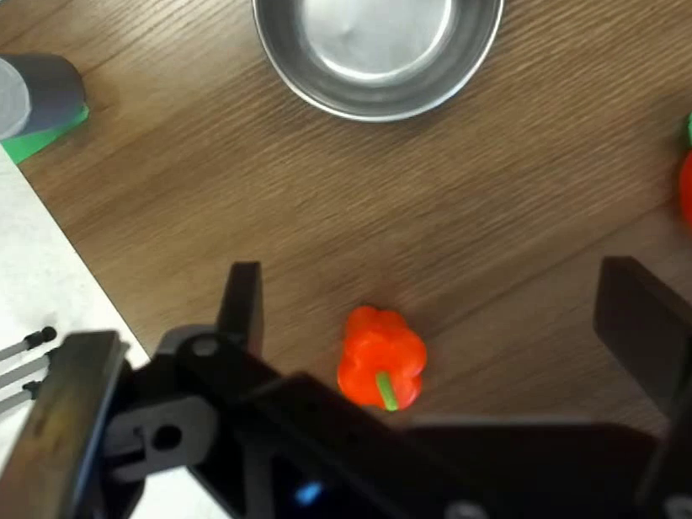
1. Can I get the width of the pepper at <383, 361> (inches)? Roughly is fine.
2in
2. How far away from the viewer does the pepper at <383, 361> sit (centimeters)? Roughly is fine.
34cm
